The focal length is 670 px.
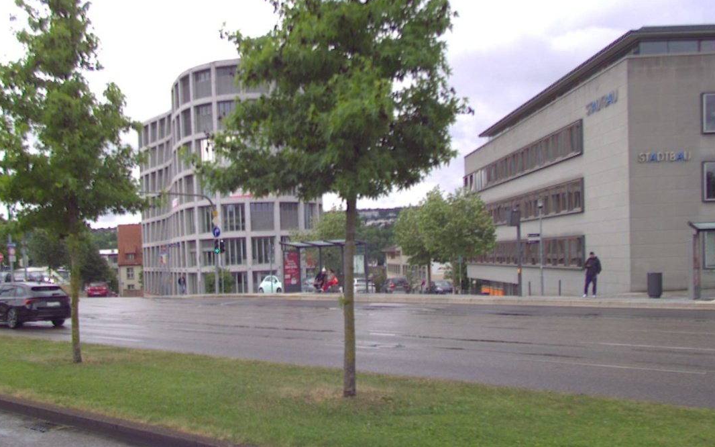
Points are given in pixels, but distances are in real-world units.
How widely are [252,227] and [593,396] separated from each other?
64369 mm

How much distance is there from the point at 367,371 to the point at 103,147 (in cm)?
579

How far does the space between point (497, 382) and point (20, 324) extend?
1535 centimetres

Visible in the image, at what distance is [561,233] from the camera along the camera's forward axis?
4322cm

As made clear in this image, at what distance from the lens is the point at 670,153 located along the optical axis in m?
34.8

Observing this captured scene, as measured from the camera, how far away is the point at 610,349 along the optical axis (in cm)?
1444

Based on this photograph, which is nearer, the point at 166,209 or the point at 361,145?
the point at 361,145

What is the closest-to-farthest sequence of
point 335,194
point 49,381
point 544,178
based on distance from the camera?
point 335,194 < point 49,381 < point 544,178

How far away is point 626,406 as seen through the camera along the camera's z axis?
24.9 ft

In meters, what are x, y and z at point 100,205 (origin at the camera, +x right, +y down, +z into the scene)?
(-4.36, -0.30, 11.01)

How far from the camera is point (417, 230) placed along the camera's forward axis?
4327 cm

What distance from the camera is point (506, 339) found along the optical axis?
16701 mm

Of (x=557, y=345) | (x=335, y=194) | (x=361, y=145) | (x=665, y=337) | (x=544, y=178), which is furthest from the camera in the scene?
(x=544, y=178)

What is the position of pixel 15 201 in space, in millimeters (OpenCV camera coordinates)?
(-5522, -360, 10333)

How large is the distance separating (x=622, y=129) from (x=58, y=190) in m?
31.2

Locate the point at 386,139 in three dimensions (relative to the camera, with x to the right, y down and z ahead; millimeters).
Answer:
(301, -920, 7760)

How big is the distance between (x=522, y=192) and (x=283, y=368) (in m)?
42.1

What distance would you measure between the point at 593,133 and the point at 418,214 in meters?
10.6

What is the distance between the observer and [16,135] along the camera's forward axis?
9859mm

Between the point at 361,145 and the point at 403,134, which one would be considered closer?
the point at 361,145

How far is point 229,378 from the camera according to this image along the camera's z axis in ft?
29.8

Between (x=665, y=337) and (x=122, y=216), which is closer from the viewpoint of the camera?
(x=122, y=216)

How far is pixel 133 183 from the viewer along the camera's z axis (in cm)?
1205
